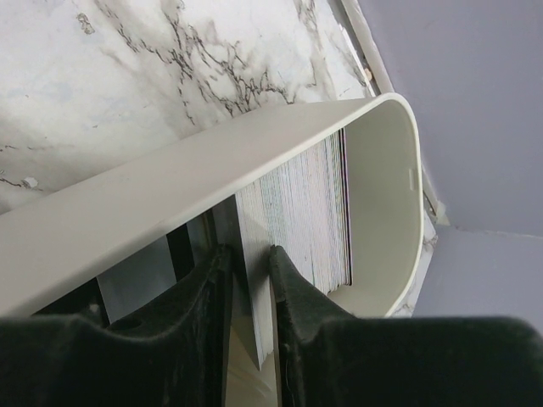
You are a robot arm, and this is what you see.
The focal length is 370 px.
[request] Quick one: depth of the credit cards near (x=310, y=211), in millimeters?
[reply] The depth is 169 mm.
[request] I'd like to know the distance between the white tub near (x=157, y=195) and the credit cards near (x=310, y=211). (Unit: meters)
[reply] Roughly 0.084 m in a straight line.
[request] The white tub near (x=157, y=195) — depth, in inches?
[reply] I'd say 4.0 in.
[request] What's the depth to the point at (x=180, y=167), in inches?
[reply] About 4.9 in.
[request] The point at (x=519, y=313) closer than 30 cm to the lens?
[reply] No.
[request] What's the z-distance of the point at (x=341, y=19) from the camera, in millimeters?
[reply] The point at (x=341, y=19) sits about 261 mm away.
